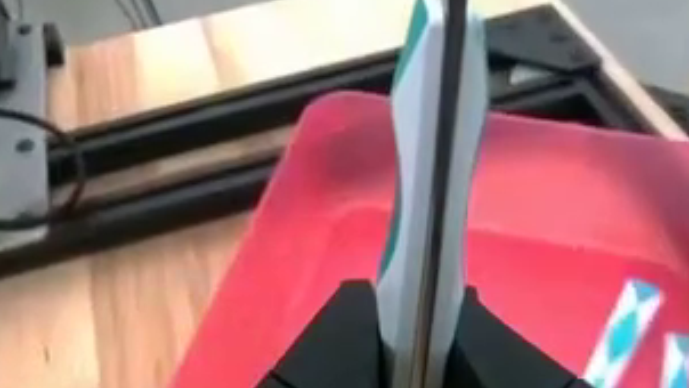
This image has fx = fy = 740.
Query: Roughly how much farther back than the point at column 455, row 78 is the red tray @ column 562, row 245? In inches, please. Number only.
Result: 10.4
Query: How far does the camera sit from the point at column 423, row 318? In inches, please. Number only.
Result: 3.3
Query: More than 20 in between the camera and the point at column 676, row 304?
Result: no
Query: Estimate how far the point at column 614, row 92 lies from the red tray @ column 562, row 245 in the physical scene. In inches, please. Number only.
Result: 4.0
